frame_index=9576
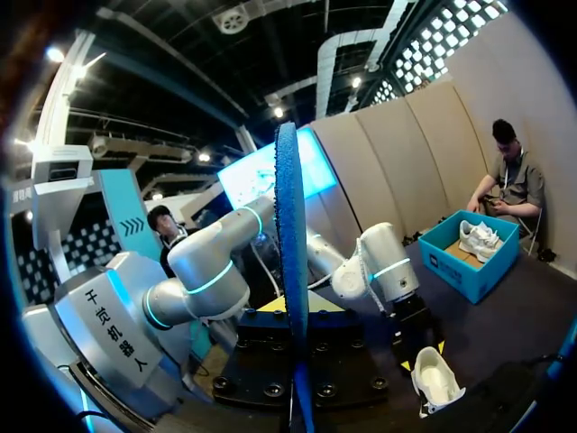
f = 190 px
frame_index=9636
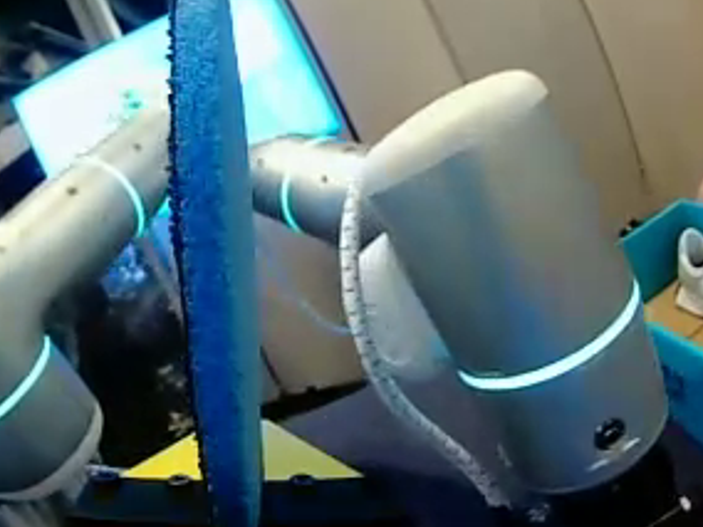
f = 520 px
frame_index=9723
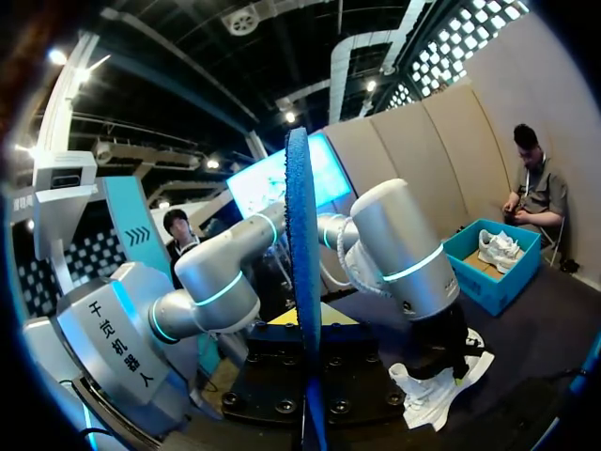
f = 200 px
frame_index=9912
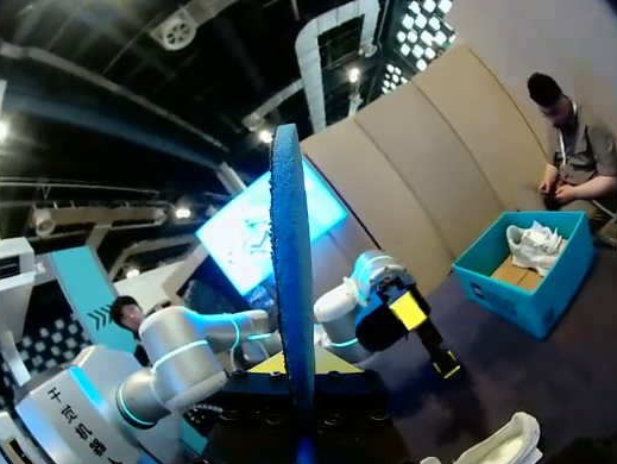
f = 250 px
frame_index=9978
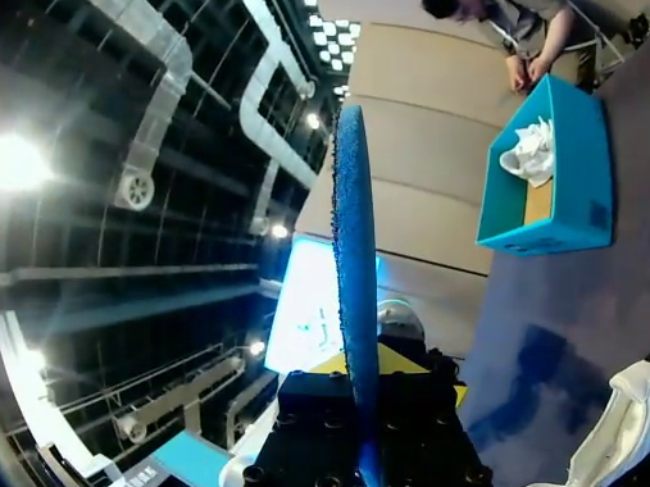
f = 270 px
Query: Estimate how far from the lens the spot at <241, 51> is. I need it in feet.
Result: 13.9
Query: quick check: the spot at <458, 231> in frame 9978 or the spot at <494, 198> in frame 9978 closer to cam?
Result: spot at <494, 198> in frame 9978
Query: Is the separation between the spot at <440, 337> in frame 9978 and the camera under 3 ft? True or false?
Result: false
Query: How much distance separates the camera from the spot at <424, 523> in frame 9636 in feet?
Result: 2.1
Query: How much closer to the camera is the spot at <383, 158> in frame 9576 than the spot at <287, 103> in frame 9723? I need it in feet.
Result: 9.0
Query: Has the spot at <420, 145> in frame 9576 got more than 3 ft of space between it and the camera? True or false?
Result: true
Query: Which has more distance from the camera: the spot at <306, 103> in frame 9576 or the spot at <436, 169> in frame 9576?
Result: spot at <306, 103> in frame 9576
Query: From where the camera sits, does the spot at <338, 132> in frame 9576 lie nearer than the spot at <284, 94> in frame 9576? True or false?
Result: true
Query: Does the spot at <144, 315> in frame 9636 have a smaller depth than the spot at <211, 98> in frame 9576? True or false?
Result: true
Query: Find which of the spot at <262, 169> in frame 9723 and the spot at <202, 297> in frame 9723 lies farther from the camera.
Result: spot at <262, 169> in frame 9723
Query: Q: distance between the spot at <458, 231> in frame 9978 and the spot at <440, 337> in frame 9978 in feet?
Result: 2.8
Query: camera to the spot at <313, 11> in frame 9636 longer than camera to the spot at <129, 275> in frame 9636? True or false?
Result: false
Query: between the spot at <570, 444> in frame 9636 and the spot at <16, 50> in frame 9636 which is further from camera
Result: spot at <16, 50> in frame 9636
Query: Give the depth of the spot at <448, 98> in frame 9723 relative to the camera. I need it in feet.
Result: 5.4
